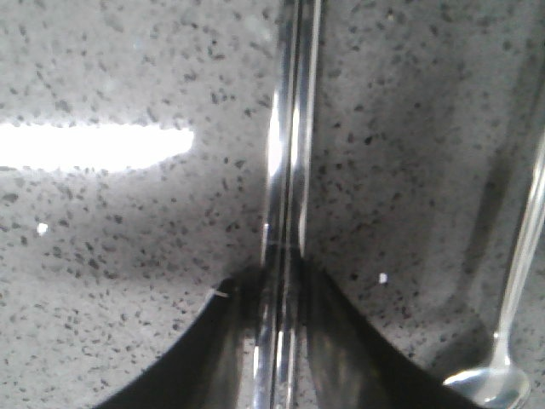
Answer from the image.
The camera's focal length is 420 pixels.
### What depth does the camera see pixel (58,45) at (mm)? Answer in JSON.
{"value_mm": 97}

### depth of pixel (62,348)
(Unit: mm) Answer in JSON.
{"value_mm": 126}

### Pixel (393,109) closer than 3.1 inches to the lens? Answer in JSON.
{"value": false}

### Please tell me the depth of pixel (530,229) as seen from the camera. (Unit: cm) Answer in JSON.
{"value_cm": 12.2}

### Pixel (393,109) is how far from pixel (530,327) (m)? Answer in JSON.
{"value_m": 0.088}

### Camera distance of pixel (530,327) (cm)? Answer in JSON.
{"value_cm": 13.6}

